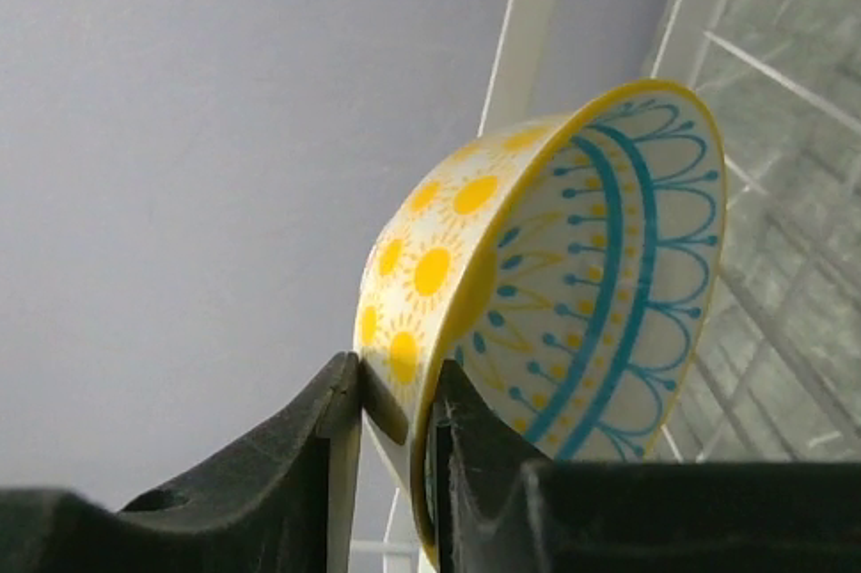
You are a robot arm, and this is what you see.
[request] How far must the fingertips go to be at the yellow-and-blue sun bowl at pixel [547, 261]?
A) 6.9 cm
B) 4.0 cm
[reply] A) 6.9 cm
